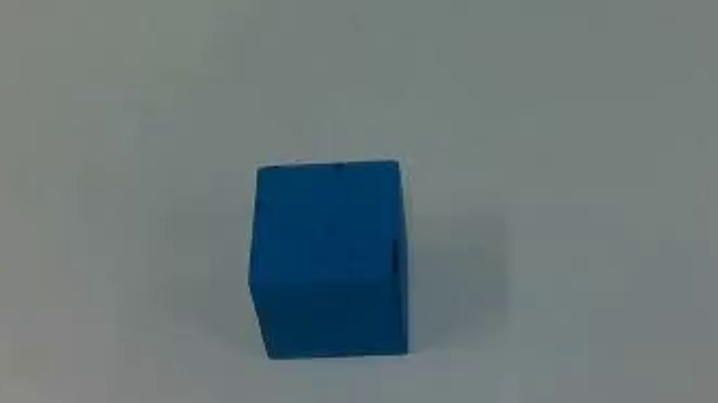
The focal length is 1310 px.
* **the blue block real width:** 51 millimetres.
